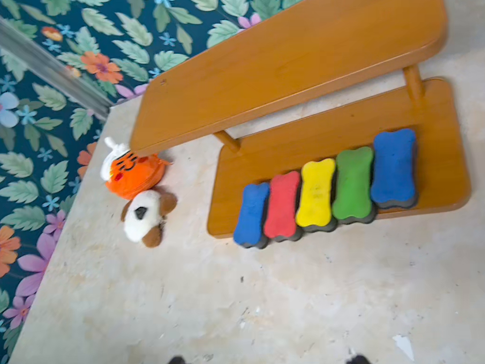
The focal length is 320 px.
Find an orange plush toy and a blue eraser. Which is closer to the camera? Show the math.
Orange plush toy: pixel (132, 172), depth ≈ 49.3 cm
Blue eraser: pixel (392, 192), depth ≈ 27.7 cm
Depths: 27.7 < 49.3
Closer: blue eraser
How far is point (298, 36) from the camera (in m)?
0.246
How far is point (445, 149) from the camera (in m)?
0.289
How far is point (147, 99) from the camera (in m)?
0.349
